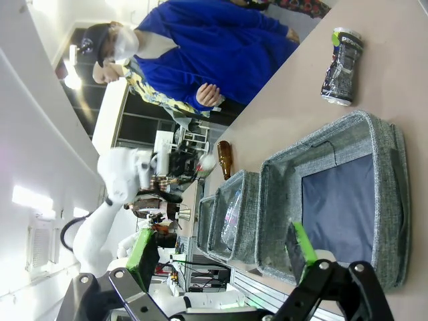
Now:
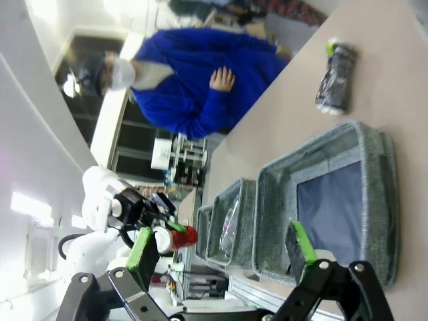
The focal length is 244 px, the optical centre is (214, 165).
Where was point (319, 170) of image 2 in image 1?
[326, 163]
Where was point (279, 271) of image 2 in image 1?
[283, 267]
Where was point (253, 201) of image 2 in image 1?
[256, 194]
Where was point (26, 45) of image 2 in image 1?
[25, 37]
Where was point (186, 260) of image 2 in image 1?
[188, 250]
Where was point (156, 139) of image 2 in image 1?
[158, 131]
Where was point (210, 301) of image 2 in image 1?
[212, 293]
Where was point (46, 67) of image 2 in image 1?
[45, 58]
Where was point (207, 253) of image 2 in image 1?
[209, 246]
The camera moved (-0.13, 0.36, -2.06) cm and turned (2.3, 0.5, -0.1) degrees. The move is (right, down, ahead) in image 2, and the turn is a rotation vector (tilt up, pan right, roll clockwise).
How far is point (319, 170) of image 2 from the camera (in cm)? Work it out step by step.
In image 1: (326, 163)
Lens distortion: too large to triangulate
Depth by eye ≈ 42.2 cm
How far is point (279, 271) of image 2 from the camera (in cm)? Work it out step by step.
In image 1: (283, 267)
Lens distortion: too large to triangulate
Depth by eye ≈ 45.7 cm
